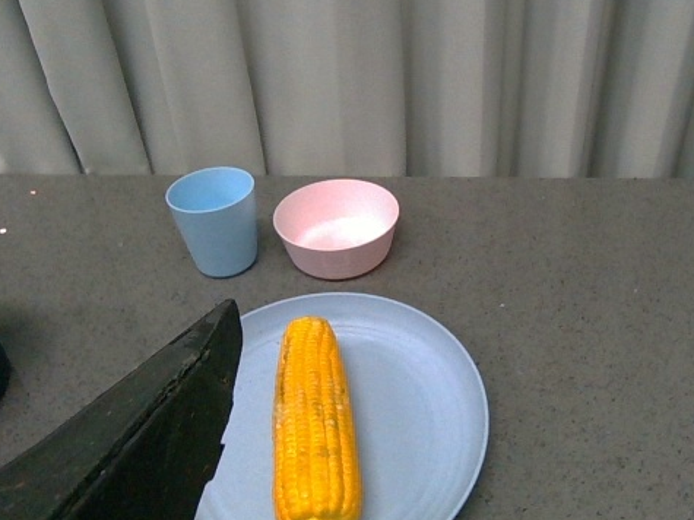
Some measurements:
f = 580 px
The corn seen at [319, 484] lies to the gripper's left.
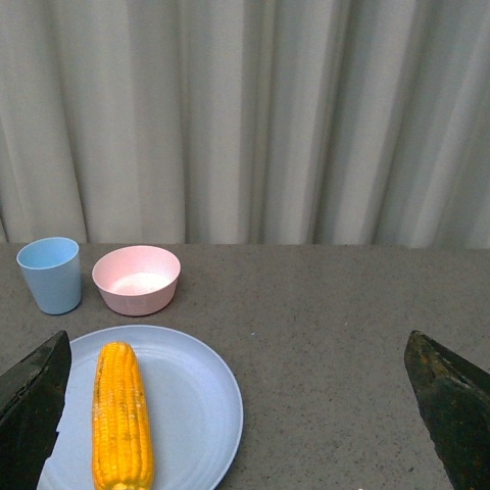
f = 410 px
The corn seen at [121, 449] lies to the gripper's left.
